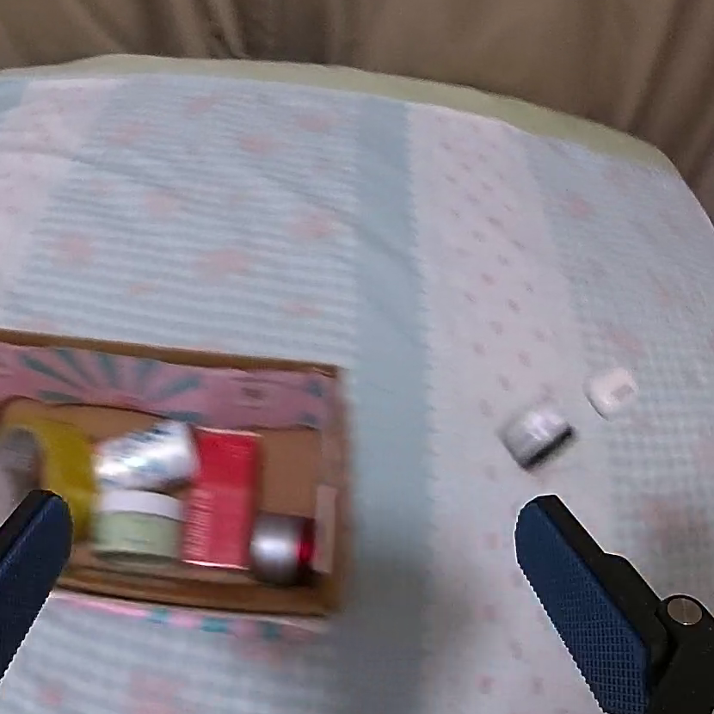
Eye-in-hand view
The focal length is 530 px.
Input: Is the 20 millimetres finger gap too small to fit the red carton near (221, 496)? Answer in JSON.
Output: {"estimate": true}
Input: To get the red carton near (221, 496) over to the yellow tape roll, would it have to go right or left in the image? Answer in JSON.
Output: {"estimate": "left"}
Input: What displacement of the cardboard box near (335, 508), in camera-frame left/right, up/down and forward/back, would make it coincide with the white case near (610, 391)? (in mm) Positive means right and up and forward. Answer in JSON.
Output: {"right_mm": 282, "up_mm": 59, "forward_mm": 136}
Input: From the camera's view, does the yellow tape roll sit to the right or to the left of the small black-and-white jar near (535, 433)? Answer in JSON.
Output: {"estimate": "left"}
